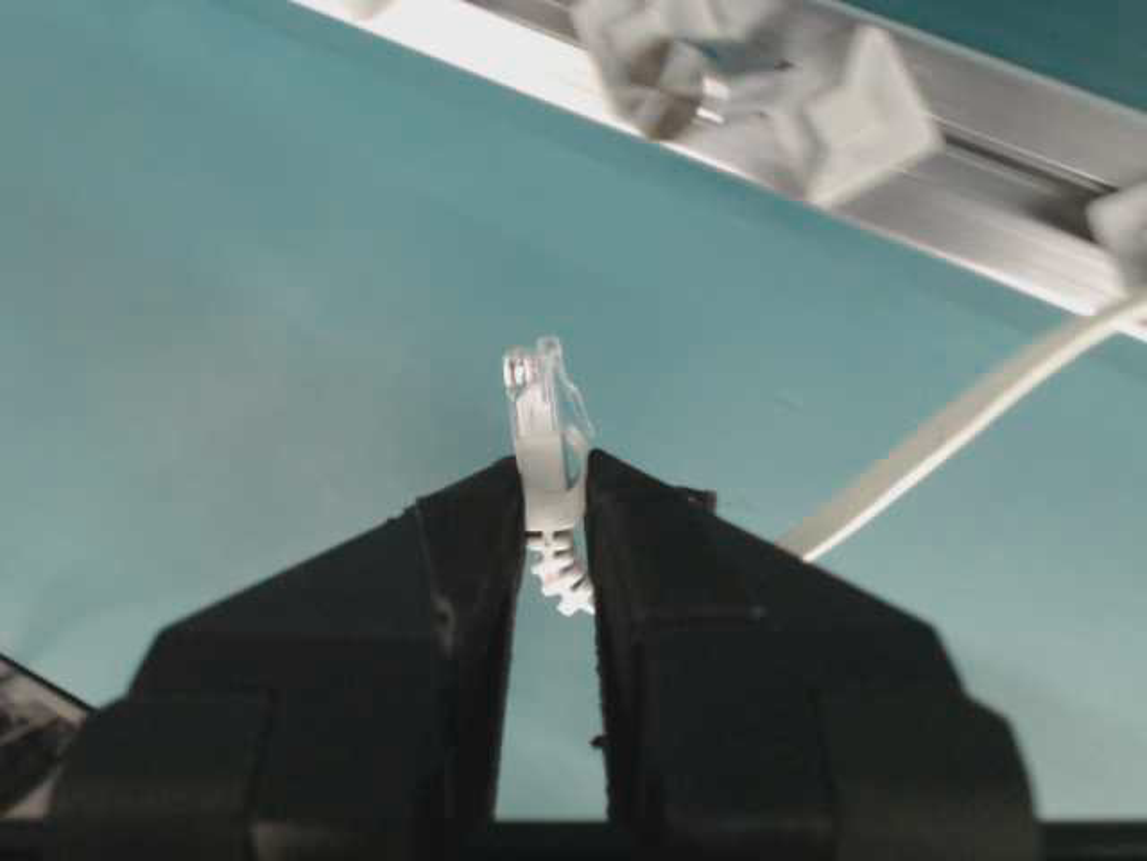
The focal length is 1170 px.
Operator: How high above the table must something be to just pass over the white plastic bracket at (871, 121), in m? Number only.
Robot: 0.036
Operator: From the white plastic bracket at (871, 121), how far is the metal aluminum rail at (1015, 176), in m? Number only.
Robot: 0.024
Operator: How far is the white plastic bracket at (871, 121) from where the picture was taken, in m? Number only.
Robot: 0.172
